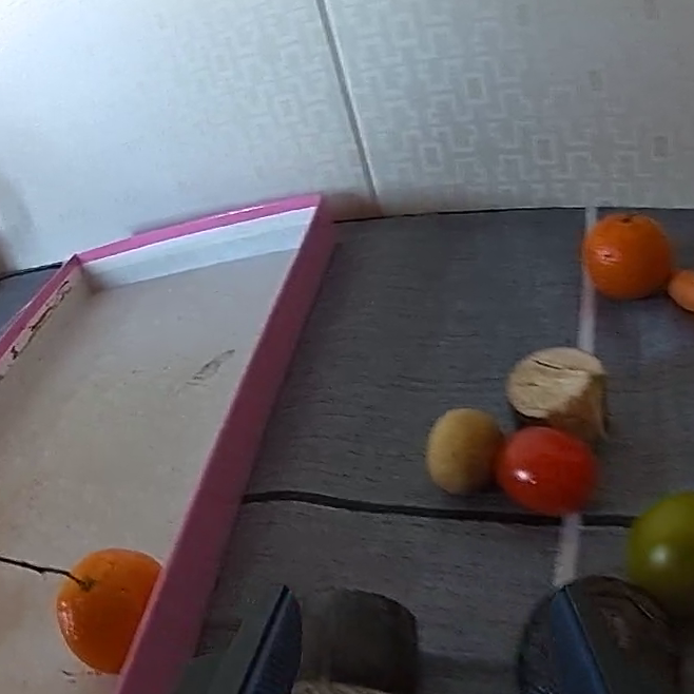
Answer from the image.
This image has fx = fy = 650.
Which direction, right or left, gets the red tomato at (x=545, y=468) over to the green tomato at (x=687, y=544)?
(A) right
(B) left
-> A
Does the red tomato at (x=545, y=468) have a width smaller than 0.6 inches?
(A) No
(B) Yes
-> A
